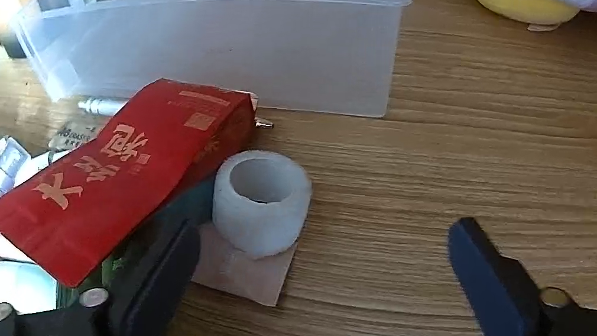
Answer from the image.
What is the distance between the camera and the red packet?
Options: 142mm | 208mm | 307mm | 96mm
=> 142mm
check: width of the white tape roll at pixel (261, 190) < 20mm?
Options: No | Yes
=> No
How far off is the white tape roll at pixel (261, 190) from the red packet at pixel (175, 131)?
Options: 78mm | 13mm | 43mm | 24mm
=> 43mm
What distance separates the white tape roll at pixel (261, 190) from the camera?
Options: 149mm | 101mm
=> 149mm
